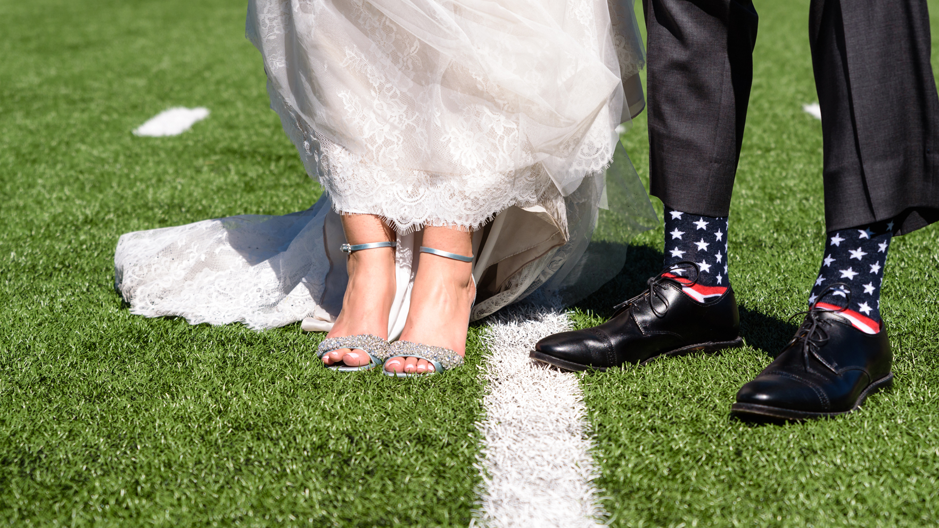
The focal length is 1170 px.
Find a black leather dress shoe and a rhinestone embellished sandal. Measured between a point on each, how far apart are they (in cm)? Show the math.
Black leather dress shoe: pixel (648, 329), depth: about 131.9 cm
Rhinestone embellished sandal: pixel (357, 340), depth: about 133.9 cm
Offset in the image plane: about 33.1 cm
Depth offset = 133.9 - 131.9 = 2.0 cm
Straight-line distance = sqrt(offset in the image plane^2 + depth offset^2) = sqrt(33.1^2 + 2.0^2) = 33.2 cm
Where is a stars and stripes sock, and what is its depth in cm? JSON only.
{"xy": [855, 273], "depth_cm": 123.6}
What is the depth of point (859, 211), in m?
1.198
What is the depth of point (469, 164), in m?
1.339
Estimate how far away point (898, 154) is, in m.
1.183
